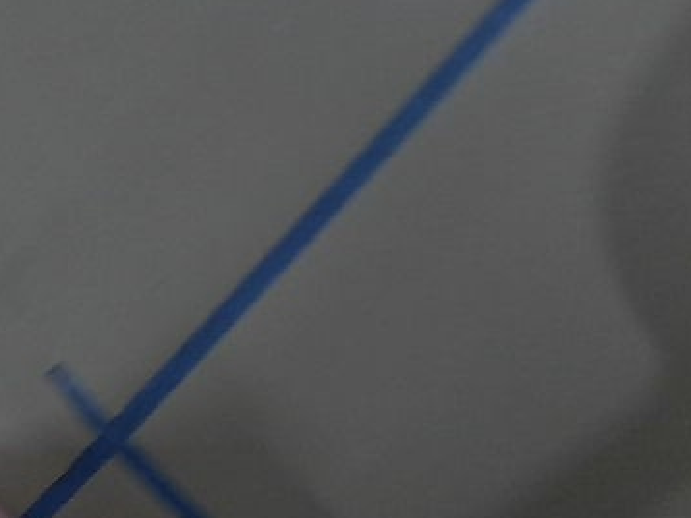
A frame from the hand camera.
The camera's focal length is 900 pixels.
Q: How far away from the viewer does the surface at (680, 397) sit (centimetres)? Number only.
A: 33.5
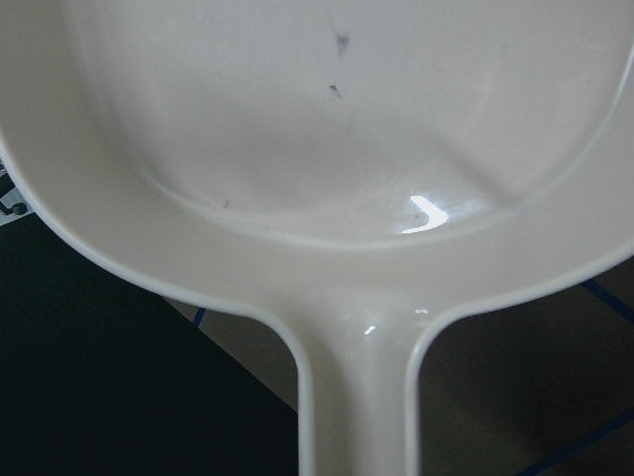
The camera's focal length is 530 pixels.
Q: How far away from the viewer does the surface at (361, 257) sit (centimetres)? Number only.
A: 16.6
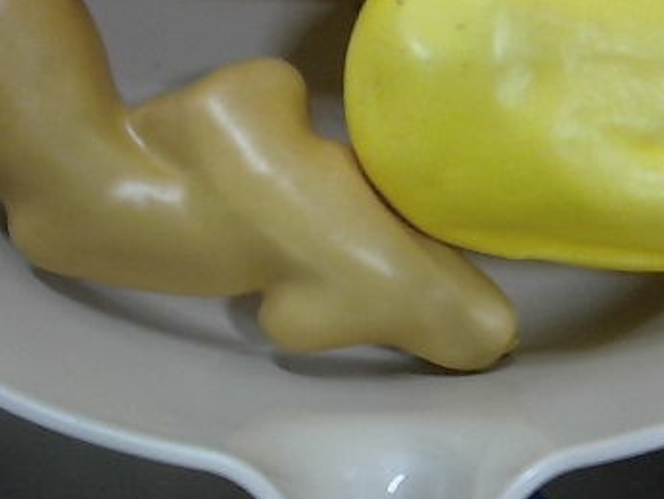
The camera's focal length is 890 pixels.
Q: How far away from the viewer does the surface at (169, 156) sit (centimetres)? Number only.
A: 16.1
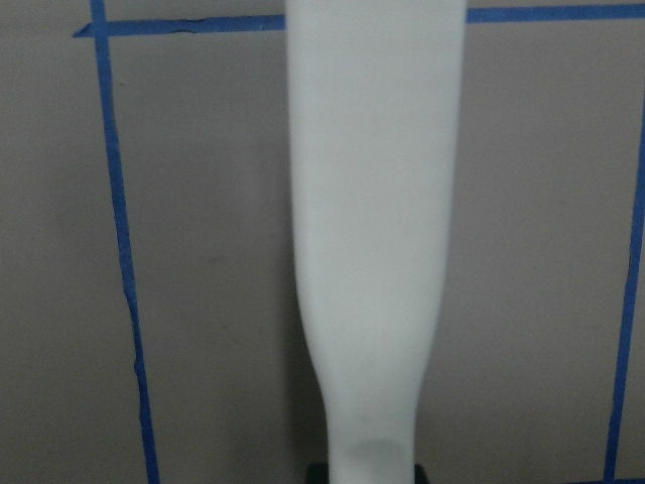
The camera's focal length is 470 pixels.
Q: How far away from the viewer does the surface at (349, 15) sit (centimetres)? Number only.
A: 12.0
